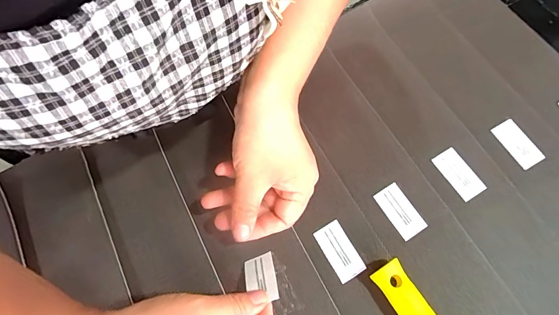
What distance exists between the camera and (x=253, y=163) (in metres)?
0.274

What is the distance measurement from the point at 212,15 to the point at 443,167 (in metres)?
0.263

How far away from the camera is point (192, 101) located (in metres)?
0.259

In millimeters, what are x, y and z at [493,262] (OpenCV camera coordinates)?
(193, 94, 308)

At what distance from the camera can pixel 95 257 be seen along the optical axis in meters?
0.333

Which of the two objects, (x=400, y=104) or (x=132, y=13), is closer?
(x=132, y=13)

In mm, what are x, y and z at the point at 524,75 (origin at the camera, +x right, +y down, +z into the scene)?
(271, -91, 373)

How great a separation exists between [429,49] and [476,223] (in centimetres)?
20.2

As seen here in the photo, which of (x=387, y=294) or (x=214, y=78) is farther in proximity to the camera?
(x=387, y=294)

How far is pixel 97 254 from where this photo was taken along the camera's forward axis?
1.095 ft

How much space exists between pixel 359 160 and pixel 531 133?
0.583 ft

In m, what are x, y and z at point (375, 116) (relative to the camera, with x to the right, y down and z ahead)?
(0.101, -0.043, 0.365)

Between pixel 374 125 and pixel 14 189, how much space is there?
1.200ft

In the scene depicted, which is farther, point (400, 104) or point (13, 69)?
point (400, 104)

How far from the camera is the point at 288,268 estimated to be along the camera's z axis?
0.315 meters

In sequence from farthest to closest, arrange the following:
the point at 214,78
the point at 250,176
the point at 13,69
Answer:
1. the point at 250,176
2. the point at 214,78
3. the point at 13,69

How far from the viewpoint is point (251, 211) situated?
286mm

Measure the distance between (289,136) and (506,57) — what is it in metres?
0.293

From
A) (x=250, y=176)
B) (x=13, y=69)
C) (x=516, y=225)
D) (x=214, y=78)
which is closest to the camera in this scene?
(x=13, y=69)

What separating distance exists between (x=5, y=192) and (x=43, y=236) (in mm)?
64

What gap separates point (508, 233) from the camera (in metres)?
0.314

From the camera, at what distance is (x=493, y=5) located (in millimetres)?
415

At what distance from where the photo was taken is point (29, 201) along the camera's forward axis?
0.358 meters
